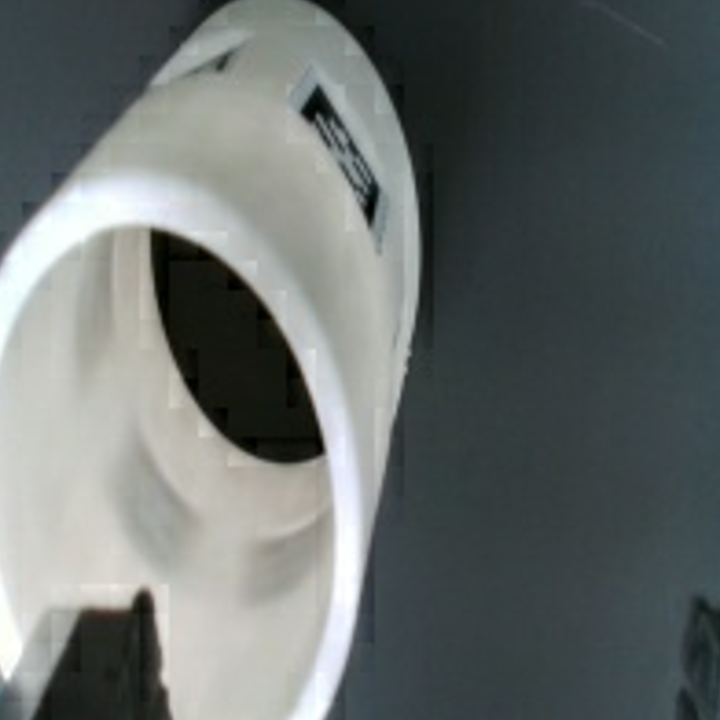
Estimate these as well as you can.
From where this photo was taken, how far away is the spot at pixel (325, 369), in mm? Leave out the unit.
82

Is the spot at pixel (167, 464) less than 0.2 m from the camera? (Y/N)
Y

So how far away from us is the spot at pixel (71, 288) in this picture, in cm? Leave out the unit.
11.7

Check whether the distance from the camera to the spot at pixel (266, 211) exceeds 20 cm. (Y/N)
N

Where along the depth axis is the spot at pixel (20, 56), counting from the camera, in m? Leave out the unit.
0.178

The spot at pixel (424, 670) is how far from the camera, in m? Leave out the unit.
0.210

